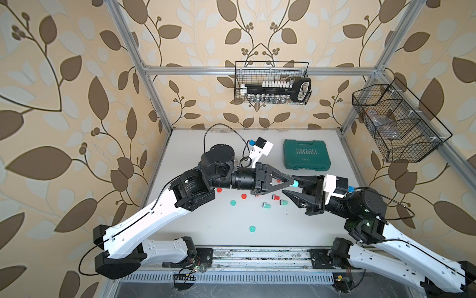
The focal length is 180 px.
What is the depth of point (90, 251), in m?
0.383
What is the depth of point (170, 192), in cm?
41.6
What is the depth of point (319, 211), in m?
0.444
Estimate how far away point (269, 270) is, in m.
0.731
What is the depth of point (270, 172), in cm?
44.5
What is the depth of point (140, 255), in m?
0.459
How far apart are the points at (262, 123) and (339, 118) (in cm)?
49.6
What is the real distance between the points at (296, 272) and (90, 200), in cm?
82.5
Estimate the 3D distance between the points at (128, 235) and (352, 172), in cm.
106.4
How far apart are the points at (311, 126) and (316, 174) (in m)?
0.380
